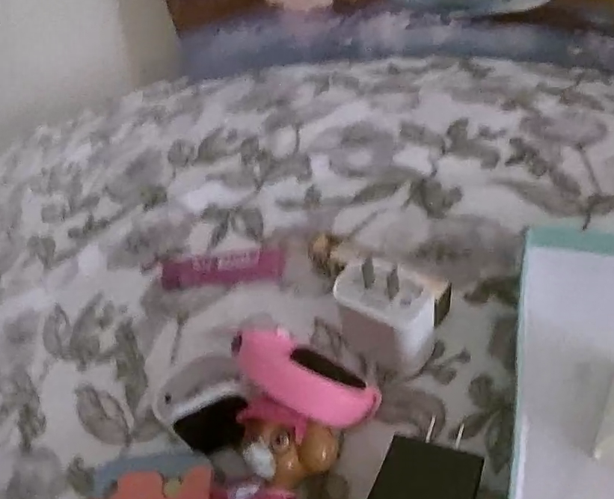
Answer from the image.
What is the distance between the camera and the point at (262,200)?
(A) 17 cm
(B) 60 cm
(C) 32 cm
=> C
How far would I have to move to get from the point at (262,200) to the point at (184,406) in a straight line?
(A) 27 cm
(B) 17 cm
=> B
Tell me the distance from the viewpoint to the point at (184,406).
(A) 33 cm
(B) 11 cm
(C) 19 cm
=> C
